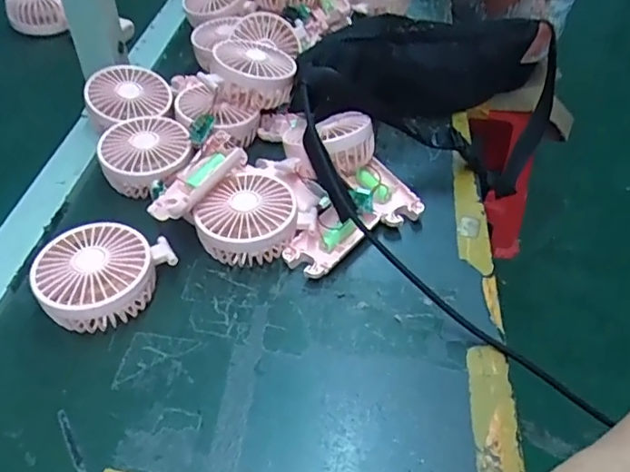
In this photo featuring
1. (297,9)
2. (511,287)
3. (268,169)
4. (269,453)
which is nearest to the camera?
(269,453)

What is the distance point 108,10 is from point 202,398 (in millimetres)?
420

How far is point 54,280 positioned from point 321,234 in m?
0.214

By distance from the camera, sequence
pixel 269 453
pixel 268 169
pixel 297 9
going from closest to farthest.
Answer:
1. pixel 269 453
2. pixel 268 169
3. pixel 297 9

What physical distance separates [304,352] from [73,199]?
0.283m

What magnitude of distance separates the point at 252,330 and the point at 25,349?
17.2cm

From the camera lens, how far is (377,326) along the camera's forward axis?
42.4 cm

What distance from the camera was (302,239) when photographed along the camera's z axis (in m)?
0.475

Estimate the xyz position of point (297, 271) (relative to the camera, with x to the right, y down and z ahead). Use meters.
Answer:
(-0.015, 0.031, 0.462)

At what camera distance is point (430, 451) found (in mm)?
352

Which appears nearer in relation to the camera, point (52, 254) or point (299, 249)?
point (52, 254)

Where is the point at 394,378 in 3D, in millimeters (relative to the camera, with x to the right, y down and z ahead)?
(58, 104, 390)

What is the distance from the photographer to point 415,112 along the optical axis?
0.622m

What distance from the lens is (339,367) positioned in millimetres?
396

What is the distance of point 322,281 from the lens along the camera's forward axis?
0.454m

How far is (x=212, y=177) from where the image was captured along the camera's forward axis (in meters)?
0.459

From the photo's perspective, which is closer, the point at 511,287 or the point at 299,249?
the point at 299,249

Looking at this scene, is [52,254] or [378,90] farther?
[378,90]

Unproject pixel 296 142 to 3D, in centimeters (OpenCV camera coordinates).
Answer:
(-1.8, -8.9, 51.0)

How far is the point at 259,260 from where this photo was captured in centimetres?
46.7

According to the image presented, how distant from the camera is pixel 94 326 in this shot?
0.405m

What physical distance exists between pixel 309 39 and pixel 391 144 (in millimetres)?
184

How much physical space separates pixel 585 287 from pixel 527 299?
0.228m
